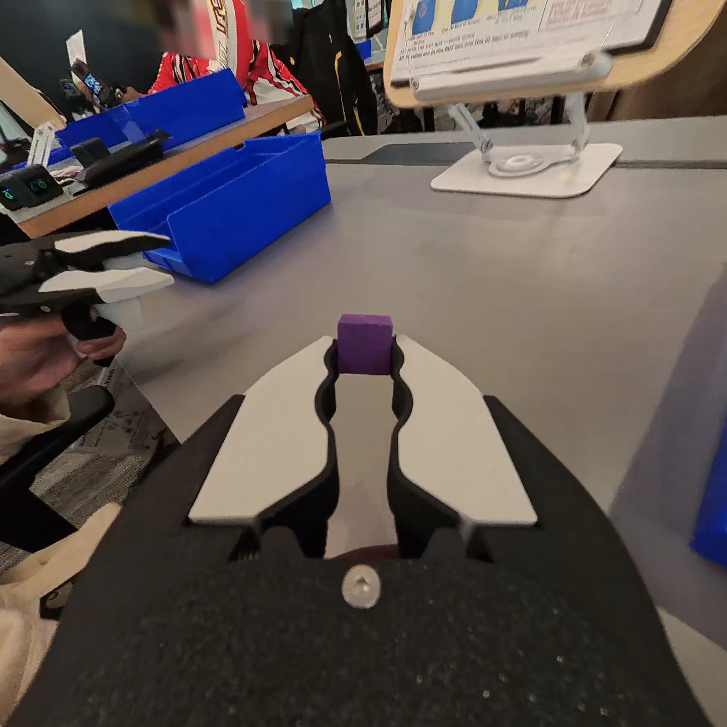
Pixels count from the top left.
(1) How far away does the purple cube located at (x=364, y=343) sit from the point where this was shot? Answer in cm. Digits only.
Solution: 12.3
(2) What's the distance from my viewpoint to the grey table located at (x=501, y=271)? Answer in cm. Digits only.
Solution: 32.7
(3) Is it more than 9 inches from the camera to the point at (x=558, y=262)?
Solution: yep
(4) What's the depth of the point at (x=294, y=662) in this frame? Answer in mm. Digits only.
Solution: 42
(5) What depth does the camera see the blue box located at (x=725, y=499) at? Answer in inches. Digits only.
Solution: 4.7
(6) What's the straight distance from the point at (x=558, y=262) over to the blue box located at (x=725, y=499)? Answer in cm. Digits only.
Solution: 25.4
